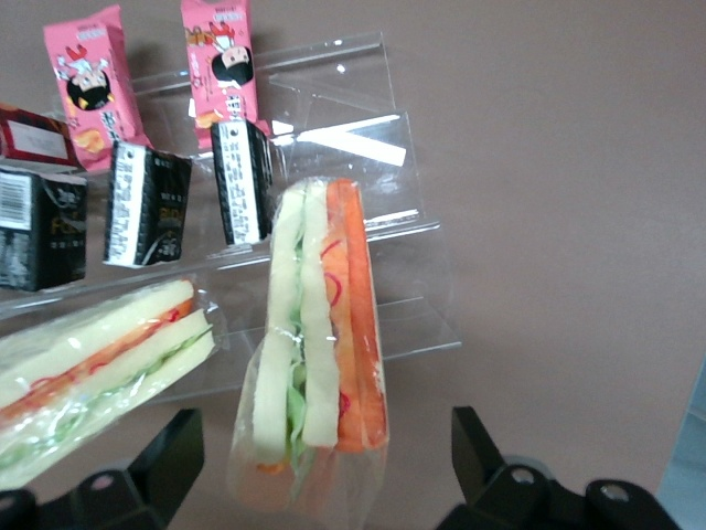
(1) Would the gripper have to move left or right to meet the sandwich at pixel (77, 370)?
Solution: Left
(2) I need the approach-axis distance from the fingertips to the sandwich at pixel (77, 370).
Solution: Roughly 4.5 cm
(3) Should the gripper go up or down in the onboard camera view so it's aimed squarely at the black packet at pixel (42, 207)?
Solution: Up
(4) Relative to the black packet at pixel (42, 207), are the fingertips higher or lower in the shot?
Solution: Lower
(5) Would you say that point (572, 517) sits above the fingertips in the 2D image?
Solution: No
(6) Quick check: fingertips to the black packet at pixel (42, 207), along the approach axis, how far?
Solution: Roughly 11.1 cm
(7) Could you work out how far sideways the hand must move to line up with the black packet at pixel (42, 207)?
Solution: 18.3 cm left
